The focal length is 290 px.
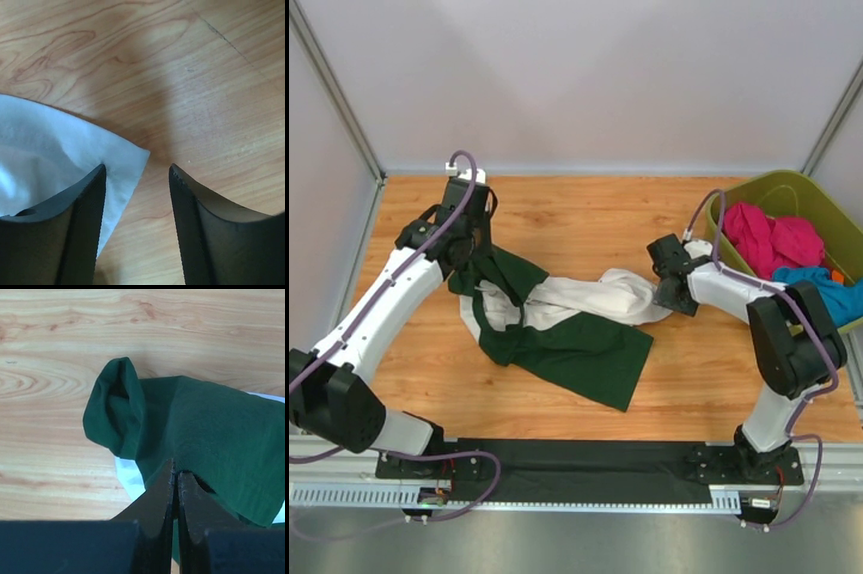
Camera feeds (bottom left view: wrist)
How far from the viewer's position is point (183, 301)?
1.093 feet

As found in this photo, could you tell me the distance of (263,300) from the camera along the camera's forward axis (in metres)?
0.32

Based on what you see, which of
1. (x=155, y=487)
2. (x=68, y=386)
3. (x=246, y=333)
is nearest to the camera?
(x=155, y=487)

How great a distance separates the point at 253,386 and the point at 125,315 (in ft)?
0.56

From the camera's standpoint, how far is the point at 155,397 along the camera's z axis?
312mm

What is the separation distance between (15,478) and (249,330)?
1.090 feet

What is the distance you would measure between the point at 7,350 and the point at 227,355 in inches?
10.30

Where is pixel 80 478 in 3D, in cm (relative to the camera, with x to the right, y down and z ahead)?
(-7.4, 5.6, 36.7)

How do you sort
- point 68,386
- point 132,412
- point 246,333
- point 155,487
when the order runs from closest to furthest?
point 155,487
point 132,412
point 246,333
point 68,386

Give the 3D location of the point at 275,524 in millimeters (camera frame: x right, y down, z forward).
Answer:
(145, 103, 306)

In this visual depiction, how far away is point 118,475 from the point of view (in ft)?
1.14

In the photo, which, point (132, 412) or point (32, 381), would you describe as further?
point (32, 381)

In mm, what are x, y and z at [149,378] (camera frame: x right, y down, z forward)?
(8, -61, 339)

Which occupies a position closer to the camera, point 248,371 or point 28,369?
point 248,371

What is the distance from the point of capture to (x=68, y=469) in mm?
368

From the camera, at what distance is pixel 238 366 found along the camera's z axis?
328 millimetres

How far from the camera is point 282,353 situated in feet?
1.05

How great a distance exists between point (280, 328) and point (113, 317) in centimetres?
19.5

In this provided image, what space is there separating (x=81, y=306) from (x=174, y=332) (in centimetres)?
11.3

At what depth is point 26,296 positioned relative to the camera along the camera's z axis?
361 mm

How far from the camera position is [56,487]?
0.37 meters

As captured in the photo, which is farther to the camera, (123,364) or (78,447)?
(78,447)

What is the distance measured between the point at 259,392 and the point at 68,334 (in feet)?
0.77
